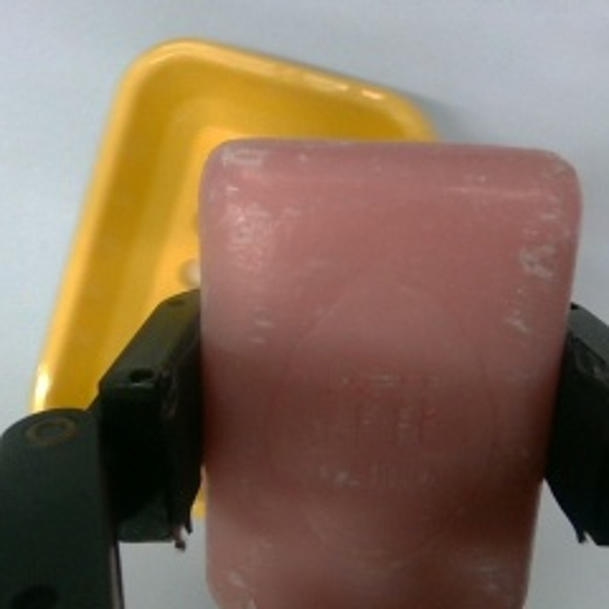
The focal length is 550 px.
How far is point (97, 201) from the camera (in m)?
0.155
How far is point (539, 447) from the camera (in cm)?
7.2
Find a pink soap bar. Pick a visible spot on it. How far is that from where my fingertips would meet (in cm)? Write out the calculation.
Where the fingertips would meet: at (352, 336), depth ≈ 11.2 cm
Pink soap bar: at (389, 247), depth ≈ 6.5 cm
Forward = object depth − fingertip depth = 6.5 − 11.2 = -4.7 cm
Right of the fingertips ≈ 0.1 cm
Down from the fingertips ≈ -1.3 cm
Straight-line distance = √(forward² + right² + down²) = √((-4.7)² + 0.1² + (-1.3)²) = 4.9 cm
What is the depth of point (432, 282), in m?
0.064
